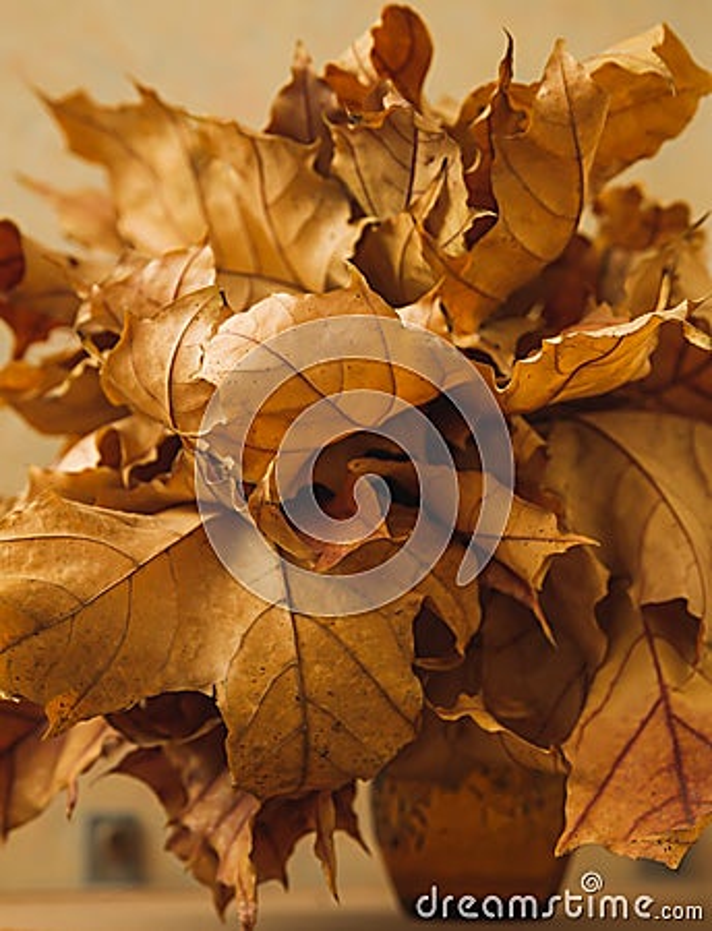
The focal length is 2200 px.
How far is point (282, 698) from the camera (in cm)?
88.9
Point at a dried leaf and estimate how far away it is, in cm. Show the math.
Pixel: (216, 193)
Endpoints: (50, 108), (344, 259)
Span in the image = √((344 − 50)² + (259 − 108)²) = 331 px
Physical span ≈ 15.7 cm
Distance from the camera = focal length × physical span / span in the image = 2200 × 15.7 / 331 = 104.4 cm
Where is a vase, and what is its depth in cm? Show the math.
Pixel: (472, 841)
Endpoints: (377, 838), (555, 843)
Span in the image = √((555 − 377)² + (843 − 838)²) = 178 px
Physical span ≈ 8.9 cm
Distance from the camera = focal length × physical span / span in the image = 2200 × 8.9 / 178 = 110.0 cm
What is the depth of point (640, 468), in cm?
98.9
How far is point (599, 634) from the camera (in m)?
0.980
